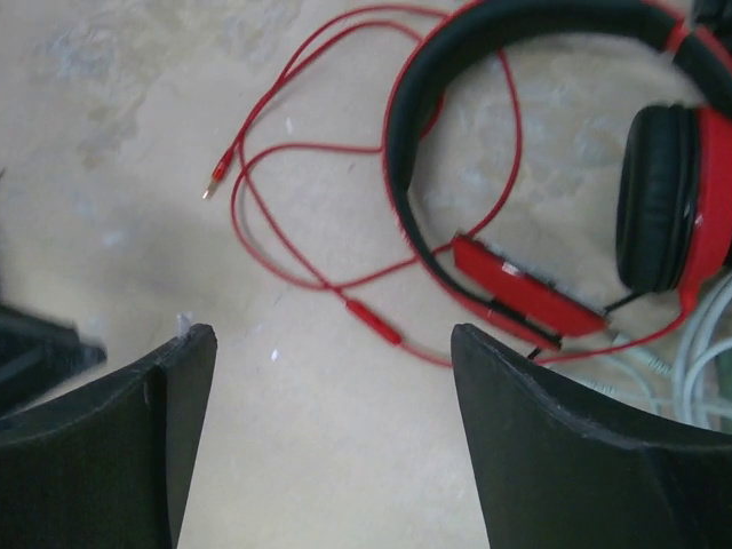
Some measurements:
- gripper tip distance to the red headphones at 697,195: 16.4 centimeters.
